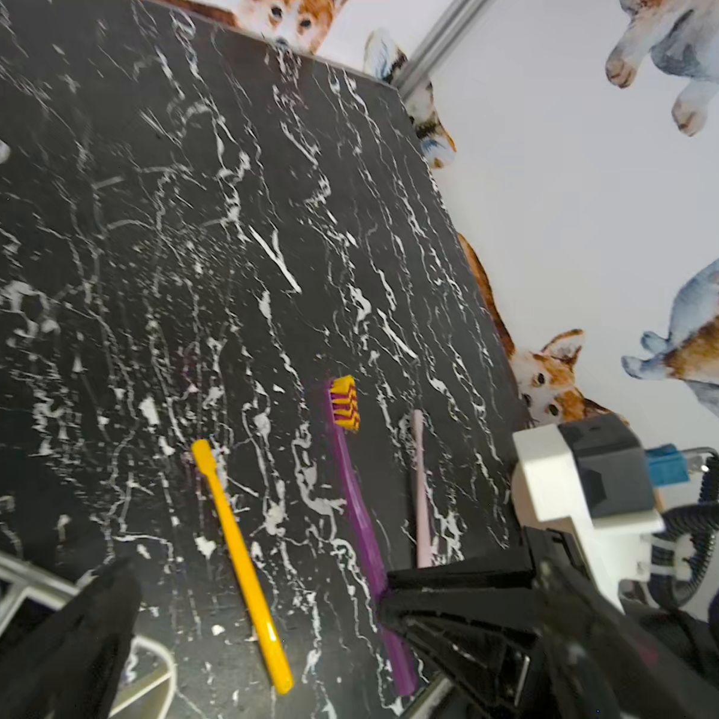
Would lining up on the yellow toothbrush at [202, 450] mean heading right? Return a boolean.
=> False
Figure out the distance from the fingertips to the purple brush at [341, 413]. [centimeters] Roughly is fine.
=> 30cm.
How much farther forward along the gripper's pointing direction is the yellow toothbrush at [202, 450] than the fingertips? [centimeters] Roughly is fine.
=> 18cm.
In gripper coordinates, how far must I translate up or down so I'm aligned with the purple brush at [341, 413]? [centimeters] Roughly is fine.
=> 14cm down.
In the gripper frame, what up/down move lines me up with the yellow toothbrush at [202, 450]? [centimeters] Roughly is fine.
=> 11cm down.
